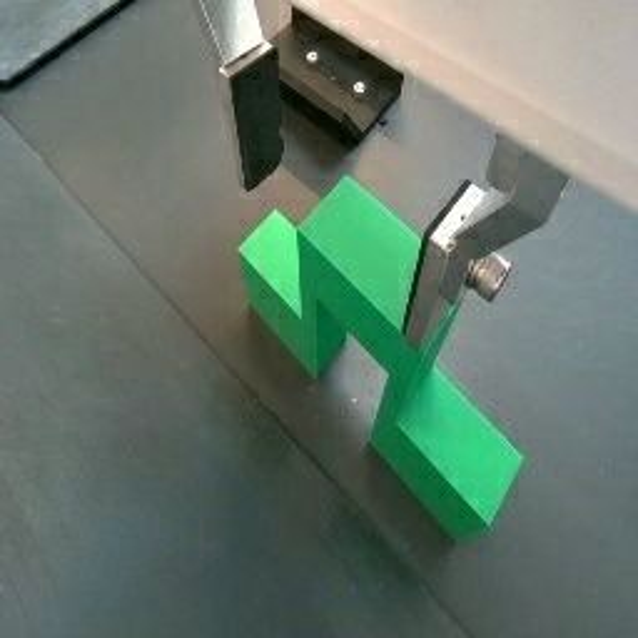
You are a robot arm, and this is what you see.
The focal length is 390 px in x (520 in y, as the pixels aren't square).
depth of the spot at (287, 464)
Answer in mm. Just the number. 197
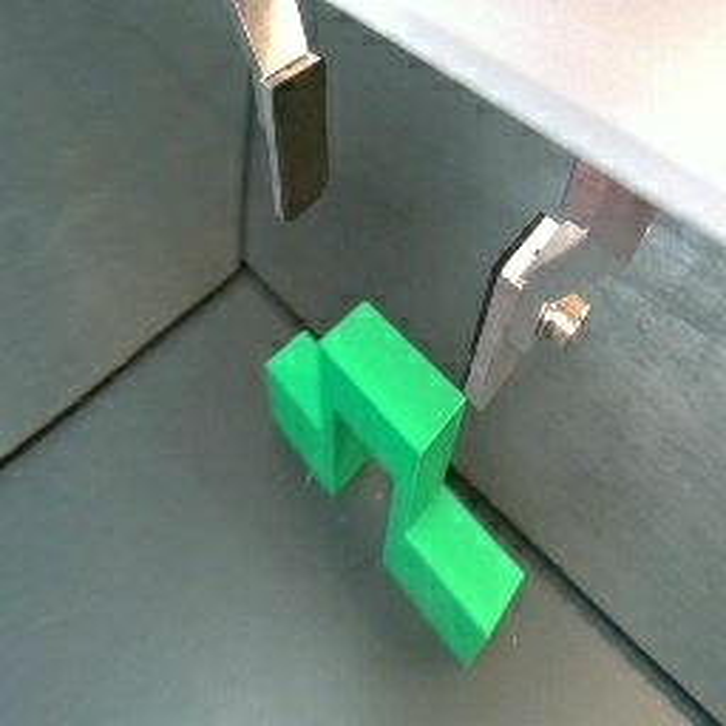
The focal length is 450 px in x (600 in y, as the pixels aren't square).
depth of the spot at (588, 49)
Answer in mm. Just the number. 63
